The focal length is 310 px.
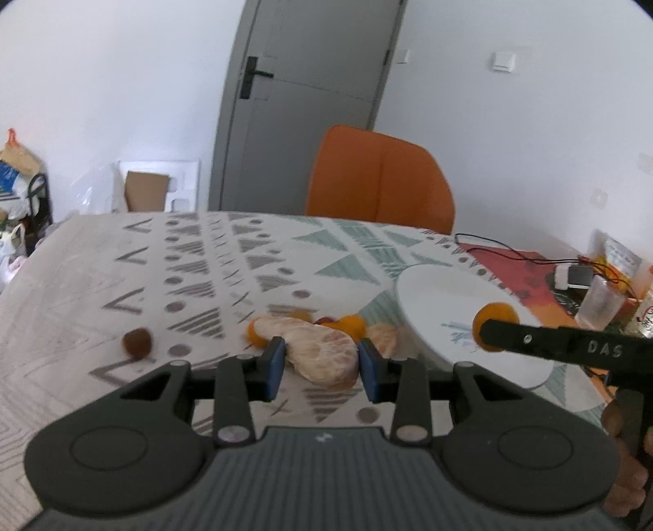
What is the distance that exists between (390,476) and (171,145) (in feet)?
5.42

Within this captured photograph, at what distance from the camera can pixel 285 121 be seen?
1.47 meters

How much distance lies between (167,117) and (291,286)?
56.18 inches

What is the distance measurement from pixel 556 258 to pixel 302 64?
4.773ft

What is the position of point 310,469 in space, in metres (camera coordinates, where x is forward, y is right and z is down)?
(0.049, -0.003, 0.037)

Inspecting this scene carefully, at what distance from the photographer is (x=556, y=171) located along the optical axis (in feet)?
2.33

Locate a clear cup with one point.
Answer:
(600, 304)

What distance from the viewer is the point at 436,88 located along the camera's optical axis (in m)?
1.16

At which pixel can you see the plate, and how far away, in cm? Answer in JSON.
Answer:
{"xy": [445, 298], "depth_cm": 35.1}

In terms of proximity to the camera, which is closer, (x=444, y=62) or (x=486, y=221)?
(x=486, y=221)

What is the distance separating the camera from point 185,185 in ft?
4.71

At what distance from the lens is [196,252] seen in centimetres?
33.6

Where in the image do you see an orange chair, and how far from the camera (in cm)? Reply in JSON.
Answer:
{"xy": [380, 180], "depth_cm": 81.2}

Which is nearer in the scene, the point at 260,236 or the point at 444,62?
the point at 260,236

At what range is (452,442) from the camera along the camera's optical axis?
0.175 feet

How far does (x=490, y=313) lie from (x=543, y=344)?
5.8cm

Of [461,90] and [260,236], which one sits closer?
[260,236]

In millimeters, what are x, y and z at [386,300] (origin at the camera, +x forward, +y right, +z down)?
(336, 70, 31)

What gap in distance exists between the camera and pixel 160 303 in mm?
246

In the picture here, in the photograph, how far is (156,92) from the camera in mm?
1135

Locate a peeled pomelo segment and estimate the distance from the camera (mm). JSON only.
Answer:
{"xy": [323, 353], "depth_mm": 135}

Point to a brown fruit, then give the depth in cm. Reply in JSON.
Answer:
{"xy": [138, 342], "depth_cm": 19.0}
